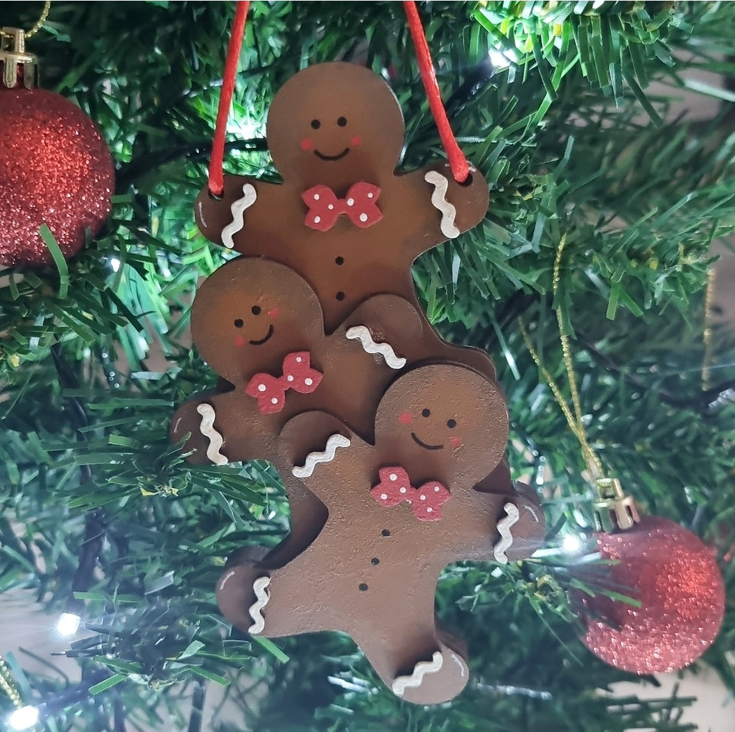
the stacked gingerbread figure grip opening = 3 inches.
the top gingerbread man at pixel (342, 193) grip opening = 2 inches.
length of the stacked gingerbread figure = 6 inches.
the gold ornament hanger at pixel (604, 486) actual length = 3 inches.
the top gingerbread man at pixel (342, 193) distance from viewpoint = 9 inches.
